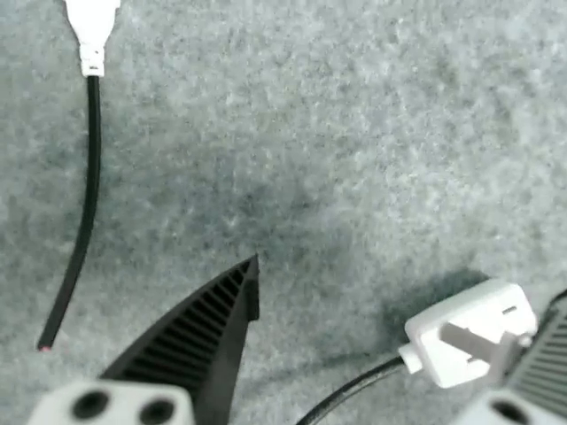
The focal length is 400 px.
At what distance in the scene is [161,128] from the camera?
0.624 ft

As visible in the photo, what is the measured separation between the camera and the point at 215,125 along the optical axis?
0.619ft

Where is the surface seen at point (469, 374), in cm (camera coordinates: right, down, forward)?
(7.8, 6.7, 16.7)

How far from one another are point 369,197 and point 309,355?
78 mm

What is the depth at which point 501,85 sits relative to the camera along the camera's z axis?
0.183 metres

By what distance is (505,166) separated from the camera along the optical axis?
0.598 ft

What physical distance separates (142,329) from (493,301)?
156 millimetres

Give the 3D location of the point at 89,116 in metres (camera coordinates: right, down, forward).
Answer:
(-0.091, -0.046, 0.190)

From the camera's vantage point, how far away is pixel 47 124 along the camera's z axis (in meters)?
0.193

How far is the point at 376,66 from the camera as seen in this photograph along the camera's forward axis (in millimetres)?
186

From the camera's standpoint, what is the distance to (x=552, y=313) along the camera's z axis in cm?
9.8

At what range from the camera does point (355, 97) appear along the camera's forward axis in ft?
0.610

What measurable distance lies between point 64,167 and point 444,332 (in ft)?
0.615

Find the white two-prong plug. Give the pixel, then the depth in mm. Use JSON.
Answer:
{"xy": [469, 335], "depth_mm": 165}

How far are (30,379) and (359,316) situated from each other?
0.159 m
